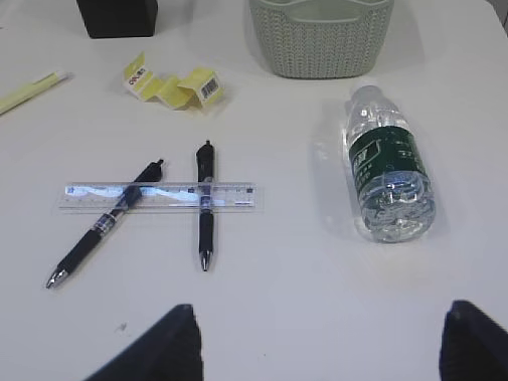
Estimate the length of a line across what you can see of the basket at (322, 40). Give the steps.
Actual size ≈ 13.5 cm
Edge pixels: (257, 35), (385, 35)
Size in the image = 385 - 257 = 128 px
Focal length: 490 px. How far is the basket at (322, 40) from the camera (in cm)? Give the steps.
Distance = focal length · actual size / size in the image = 490 · 13.5 / 128 = 51.7 cm
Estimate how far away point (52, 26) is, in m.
0.602
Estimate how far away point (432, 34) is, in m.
0.628
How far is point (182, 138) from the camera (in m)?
0.488
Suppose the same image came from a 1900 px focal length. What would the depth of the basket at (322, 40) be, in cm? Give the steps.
Distance = focal length · actual size / size in the image = 1900 · 13.5 / 128 = 200.4 cm
